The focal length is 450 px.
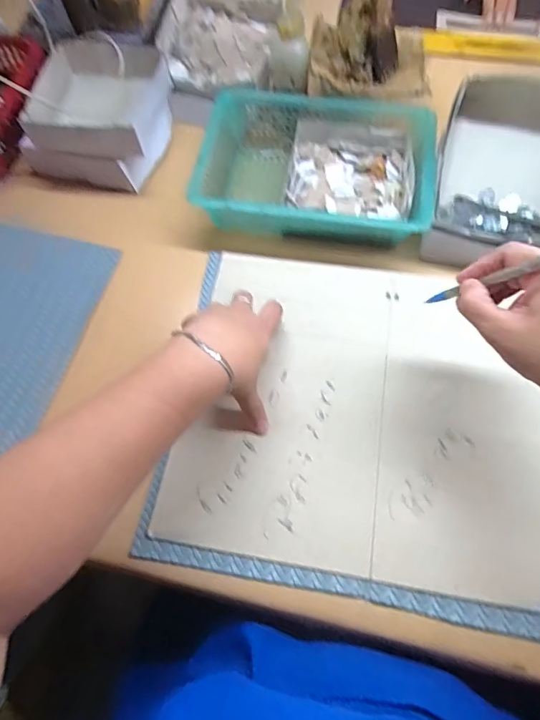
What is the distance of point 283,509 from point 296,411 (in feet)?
0.290

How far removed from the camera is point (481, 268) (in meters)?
0.333

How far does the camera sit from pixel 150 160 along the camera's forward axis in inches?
21.19

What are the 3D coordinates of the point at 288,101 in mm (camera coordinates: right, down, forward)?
(22, -297, 514)

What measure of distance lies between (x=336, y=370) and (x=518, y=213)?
0.827ft

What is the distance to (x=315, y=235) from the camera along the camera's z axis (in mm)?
494

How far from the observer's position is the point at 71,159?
52.0 centimetres

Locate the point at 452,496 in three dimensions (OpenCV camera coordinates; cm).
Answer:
(15.6, 11.7, 38.4)

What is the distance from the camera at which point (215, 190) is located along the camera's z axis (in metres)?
0.520

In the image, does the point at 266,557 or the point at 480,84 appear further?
the point at 480,84

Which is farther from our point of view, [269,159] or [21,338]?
[269,159]

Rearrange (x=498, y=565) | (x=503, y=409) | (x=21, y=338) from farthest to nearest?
(x=21, y=338) > (x=503, y=409) > (x=498, y=565)

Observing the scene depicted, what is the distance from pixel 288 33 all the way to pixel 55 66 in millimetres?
276

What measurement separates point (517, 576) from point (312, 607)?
16.8 cm

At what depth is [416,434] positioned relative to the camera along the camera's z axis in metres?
0.404

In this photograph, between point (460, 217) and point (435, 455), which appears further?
point (460, 217)

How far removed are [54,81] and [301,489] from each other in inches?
20.96

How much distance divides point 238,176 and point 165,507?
37.9 cm

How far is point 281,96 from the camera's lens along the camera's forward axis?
51.2 centimetres

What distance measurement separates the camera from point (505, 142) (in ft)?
1.492

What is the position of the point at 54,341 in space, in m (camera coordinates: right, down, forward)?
(-0.220, -0.019, 0.458)

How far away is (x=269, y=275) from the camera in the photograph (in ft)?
1.582

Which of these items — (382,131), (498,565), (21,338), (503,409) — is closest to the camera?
(498,565)
